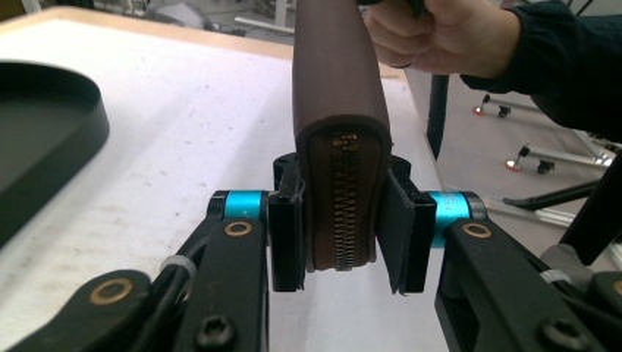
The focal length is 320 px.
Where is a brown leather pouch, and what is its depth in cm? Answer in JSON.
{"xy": [342, 134], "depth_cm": 7.9}
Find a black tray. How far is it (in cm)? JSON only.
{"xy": [55, 128], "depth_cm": 26.1}
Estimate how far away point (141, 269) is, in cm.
18.0
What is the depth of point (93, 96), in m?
0.27
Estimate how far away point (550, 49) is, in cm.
25.4
